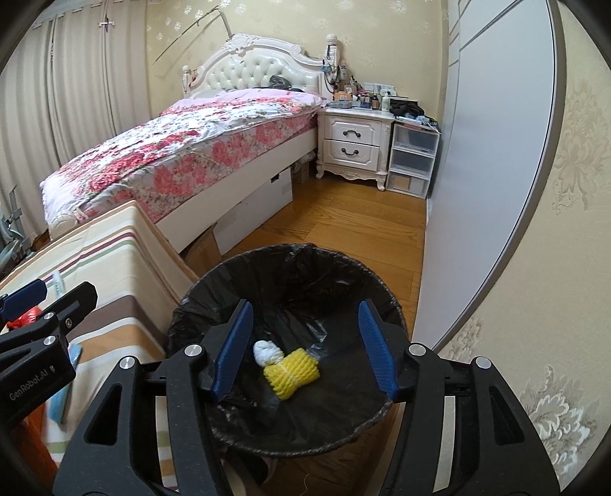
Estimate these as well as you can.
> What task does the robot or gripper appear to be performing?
It appears to be putting rubbish into a bin.
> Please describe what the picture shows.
The picture shows a gripper with blue pads above a black-lined bin holding a yellow net-like item and a crumpled white item, in a bedroom with a floral-covered bed and a white nightstand.
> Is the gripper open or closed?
It is open.
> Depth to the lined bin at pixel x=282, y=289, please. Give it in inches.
13.9 inches
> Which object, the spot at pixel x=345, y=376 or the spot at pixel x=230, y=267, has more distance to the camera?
The spot at pixel x=230, y=267
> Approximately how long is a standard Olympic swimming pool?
50 metres.
